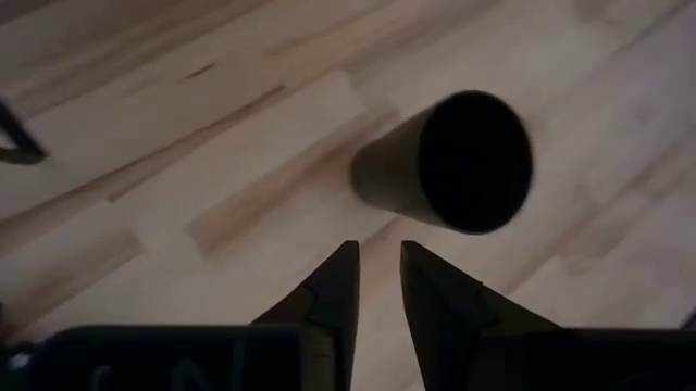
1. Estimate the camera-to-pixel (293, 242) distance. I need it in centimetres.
Around 28.9 cm
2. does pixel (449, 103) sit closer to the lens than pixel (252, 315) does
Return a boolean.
True
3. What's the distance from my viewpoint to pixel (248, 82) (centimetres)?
Around 27.6 cm
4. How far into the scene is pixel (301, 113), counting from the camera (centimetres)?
Around 29.0 cm
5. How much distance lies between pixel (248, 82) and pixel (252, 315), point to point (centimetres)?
Around 18.5 cm
